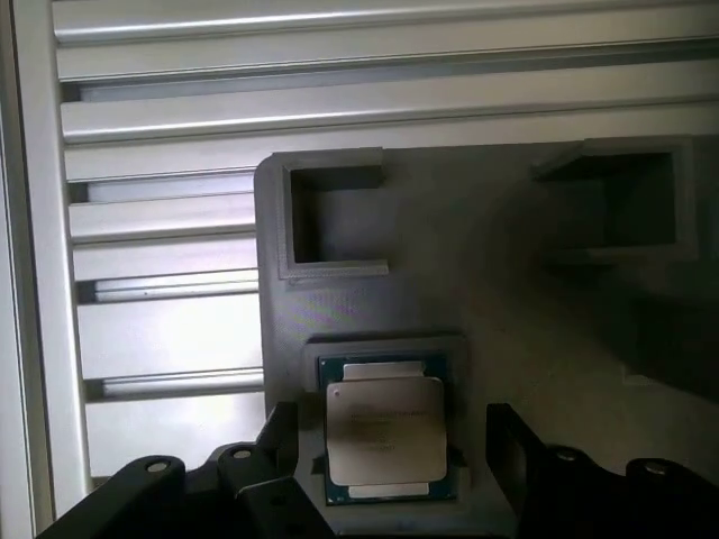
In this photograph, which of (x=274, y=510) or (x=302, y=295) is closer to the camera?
(x=274, y=510)

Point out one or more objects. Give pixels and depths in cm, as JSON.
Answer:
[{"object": "cpu", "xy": [385, 432], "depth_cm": 15.3}]

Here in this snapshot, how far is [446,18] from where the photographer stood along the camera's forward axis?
17.3 cm

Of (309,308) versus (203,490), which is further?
(309,308)

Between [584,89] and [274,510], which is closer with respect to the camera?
[274,510]

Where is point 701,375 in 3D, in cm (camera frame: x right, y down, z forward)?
(10.6, 3.1, 13.5)

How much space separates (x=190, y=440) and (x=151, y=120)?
128 millimetres

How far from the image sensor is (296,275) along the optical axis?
0.129m

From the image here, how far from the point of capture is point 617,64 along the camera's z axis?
17.5 centimetres

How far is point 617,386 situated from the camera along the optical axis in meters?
0.169

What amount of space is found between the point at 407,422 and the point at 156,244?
11.8 centimetres

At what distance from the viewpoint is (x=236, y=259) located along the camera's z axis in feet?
0.569

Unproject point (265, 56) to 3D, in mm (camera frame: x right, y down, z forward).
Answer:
(-37, -86, 173)

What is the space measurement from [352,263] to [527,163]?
8.5cm

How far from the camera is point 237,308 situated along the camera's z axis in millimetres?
173

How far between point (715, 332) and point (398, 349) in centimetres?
9.6

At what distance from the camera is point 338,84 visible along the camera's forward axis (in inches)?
6.90

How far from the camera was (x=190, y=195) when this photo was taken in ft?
0.571
